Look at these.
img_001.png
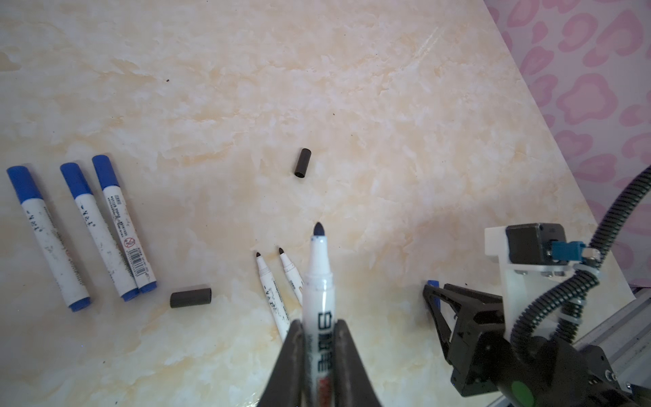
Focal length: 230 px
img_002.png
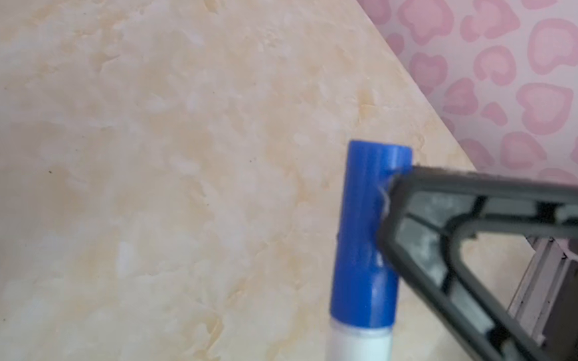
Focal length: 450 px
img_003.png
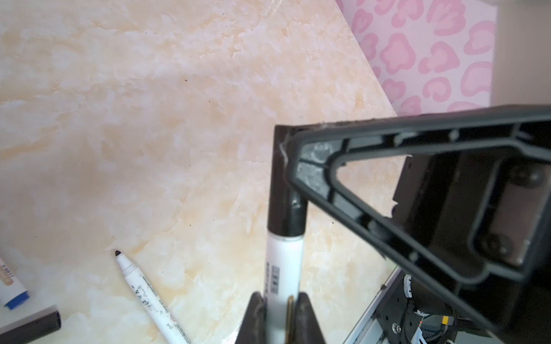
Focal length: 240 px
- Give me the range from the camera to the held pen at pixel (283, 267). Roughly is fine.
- 3 inches
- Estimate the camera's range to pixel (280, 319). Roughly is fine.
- 3 inches
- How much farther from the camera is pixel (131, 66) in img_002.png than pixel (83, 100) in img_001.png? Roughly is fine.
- 6 inches
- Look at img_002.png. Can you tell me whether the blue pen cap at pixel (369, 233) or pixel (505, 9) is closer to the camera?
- the blue pen cap at pixel (369, 233)
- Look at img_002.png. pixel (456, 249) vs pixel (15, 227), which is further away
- pixel (15, 227)
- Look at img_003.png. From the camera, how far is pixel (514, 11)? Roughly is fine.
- 4 inches
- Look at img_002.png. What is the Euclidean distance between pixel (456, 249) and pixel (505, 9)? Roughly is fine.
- 23 inches
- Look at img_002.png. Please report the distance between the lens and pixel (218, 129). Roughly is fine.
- 17 inches
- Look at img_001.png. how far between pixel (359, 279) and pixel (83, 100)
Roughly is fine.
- 14 inches
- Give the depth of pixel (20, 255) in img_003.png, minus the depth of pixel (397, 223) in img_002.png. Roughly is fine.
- 5 inches
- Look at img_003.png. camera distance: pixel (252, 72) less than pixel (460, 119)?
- no
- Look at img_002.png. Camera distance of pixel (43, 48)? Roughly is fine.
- 15 inches
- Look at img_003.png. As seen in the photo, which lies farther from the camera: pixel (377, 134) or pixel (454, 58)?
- pixel (454, 58)
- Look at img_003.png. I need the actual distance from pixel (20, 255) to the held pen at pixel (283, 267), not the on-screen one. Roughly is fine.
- 10 inches
